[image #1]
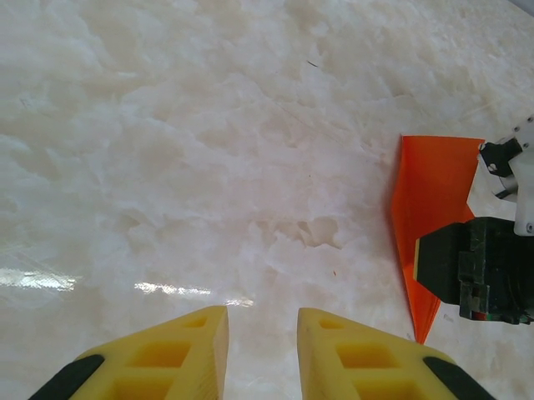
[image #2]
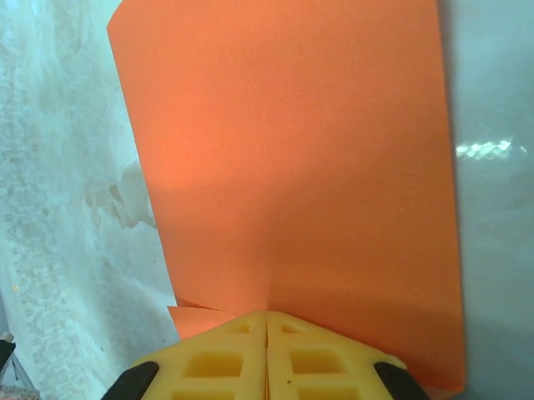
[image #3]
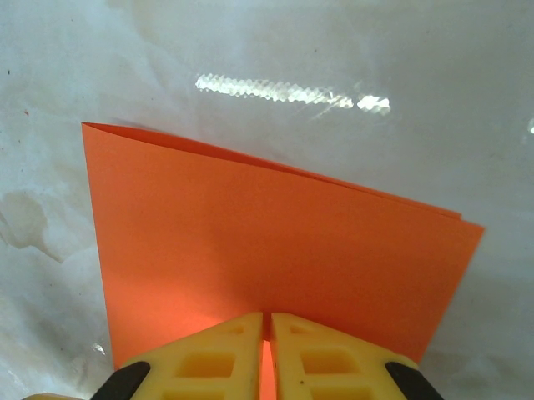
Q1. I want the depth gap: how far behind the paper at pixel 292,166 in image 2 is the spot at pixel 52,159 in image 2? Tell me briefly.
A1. by 12.6 centimetres

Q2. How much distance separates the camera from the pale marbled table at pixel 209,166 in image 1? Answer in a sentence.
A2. It's roughly 24.7 centimetres from the lens.

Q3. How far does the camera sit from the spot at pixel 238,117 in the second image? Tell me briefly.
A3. About 8.7 centimetres from the camera.

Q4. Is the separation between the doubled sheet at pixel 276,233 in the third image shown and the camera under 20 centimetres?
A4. Yes

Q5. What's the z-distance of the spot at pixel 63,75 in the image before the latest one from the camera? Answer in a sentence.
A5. I'd estimate 16.7 centimetres.

